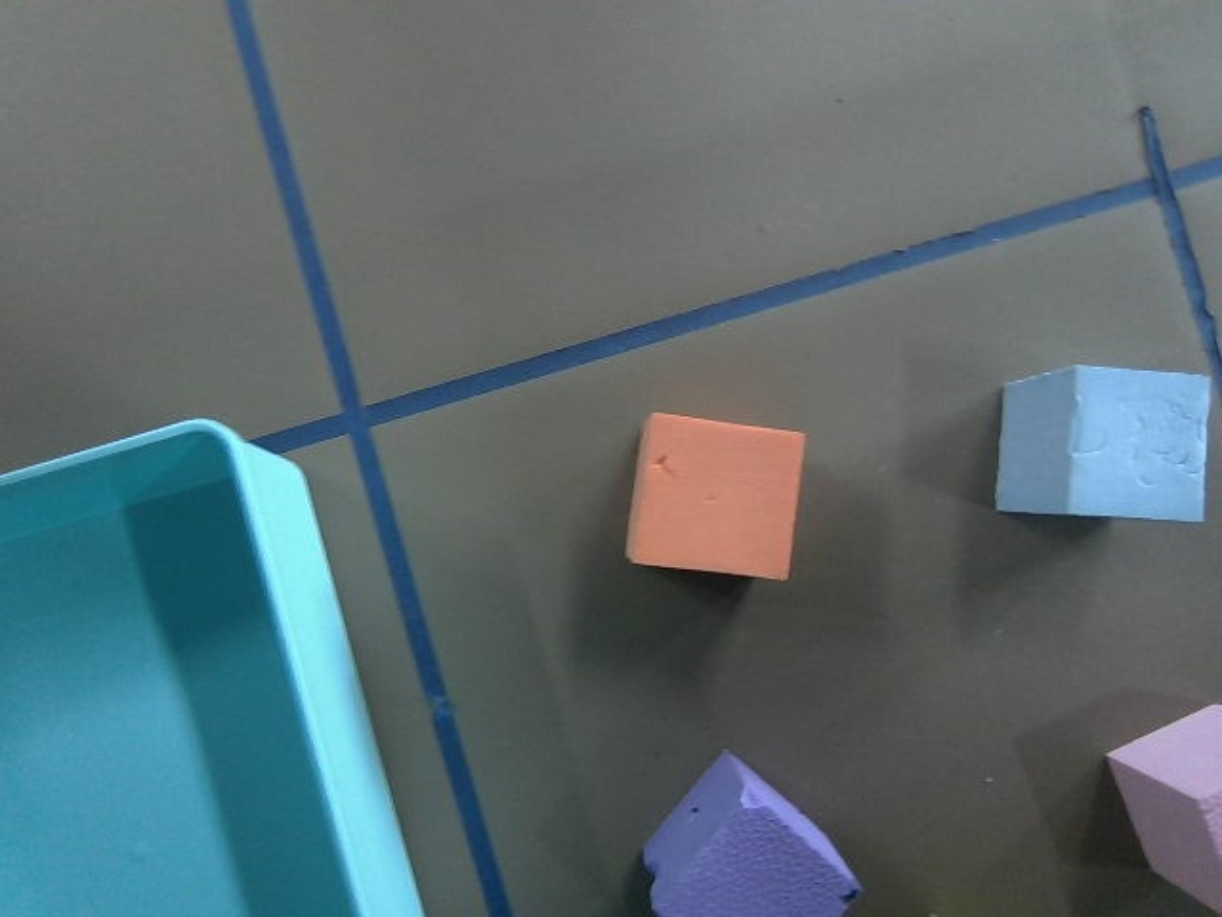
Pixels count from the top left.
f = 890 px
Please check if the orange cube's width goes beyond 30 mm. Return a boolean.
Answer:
true
